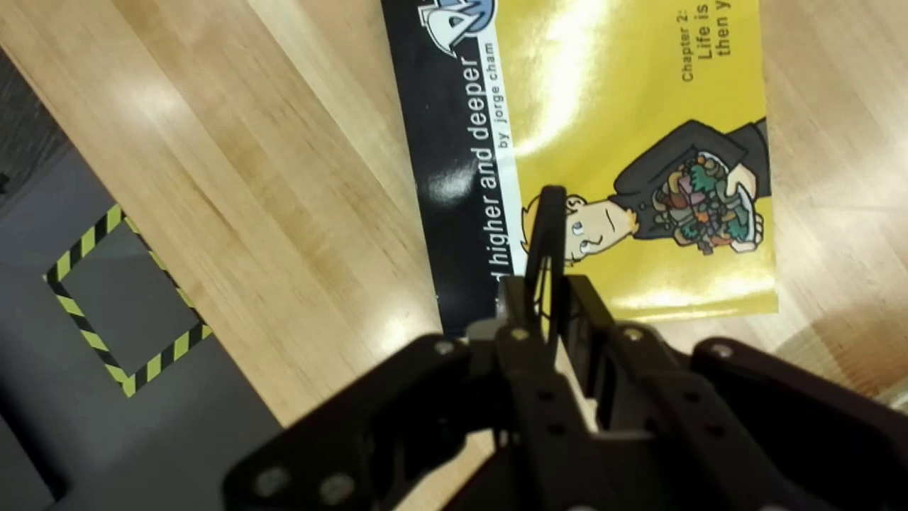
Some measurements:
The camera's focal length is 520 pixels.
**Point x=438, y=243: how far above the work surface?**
around 1.6 centimeters

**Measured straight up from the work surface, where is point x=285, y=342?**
around 0.0 centimeters

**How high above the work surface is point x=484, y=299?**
around 1.5 centimeters

